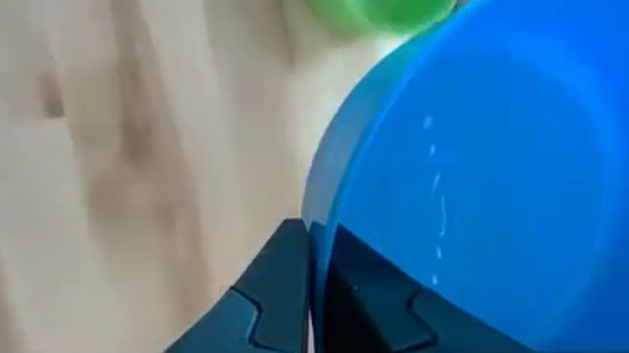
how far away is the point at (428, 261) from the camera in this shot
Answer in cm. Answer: The point at (428, 261) sits about 14.5 cm away.
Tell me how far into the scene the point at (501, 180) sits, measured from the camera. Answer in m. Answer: The camera is 0.148 m from the point at (501, 180).
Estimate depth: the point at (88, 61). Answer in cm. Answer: It's about 26.0 cm away.
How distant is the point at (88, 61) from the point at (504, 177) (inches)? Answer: That's roughly 8.1 in.
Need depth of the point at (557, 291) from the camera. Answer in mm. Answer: The camera is 161 mm from the point at (557, 291).
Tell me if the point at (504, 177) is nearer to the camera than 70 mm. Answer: No
